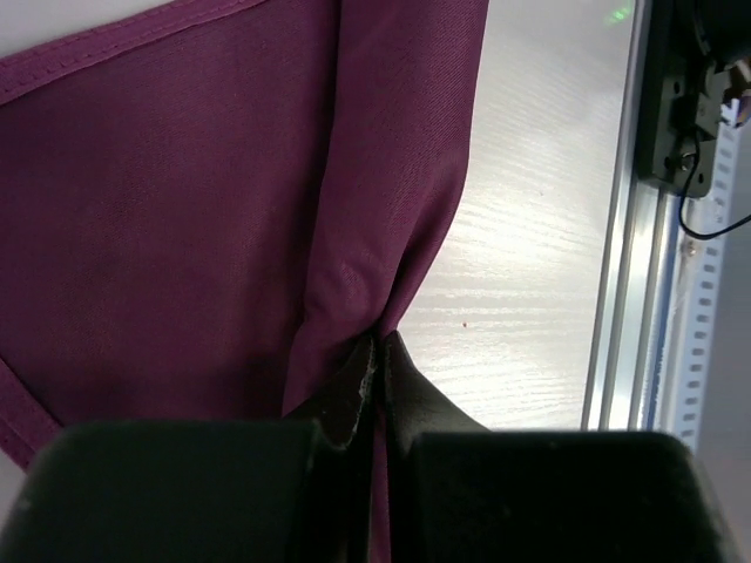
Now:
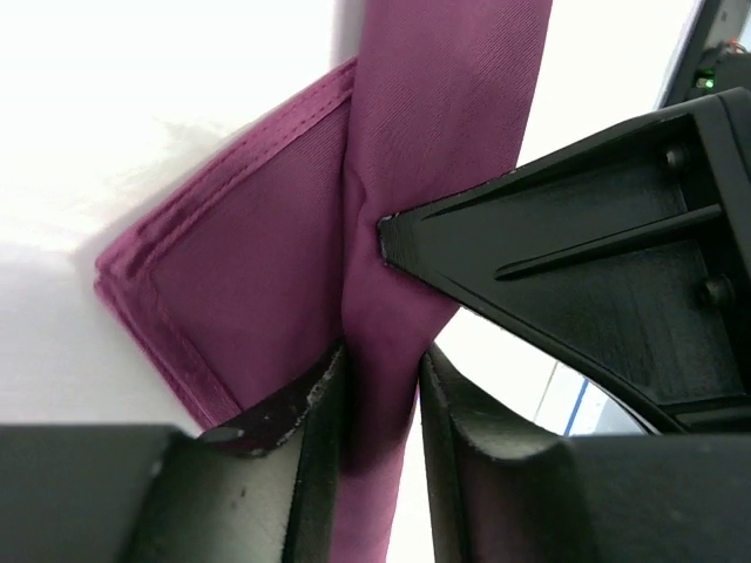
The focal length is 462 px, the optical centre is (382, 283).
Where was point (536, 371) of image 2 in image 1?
[559, 381]
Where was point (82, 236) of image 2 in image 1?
out of view
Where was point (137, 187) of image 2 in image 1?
out of view
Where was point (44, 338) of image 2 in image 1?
out of view
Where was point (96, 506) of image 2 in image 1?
on the gripper
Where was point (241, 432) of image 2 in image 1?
on the gripper
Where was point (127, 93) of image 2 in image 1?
out of view
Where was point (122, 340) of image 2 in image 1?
out of view
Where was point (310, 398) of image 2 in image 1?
on the gripper
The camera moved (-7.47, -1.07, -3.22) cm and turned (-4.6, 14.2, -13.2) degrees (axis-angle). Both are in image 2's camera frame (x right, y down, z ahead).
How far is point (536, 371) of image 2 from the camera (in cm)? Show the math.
In image 1: (559, 381)
Lens distortion: small
Corrected for the turn = (559, 381) rotated by (4.6, -14.2, 13.2) degrees = (415, 361)
Parallax in x = 415 - 536 = -121 px
Pixels from centre = 415 - 382 = 33 px
Depth = (focal length · move right - pixels from centre · move ahead) / parallax = (462 · (-7.47) - 33 · (-3.22)) / (-121) = (-3451.14 - (-106.26)) / (-121) = -3344.88 / (-121) = 27.6 cm
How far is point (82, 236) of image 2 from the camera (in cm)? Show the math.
In image 1: out of view, so can't triangulate
Depth ≈ 9.0 cm
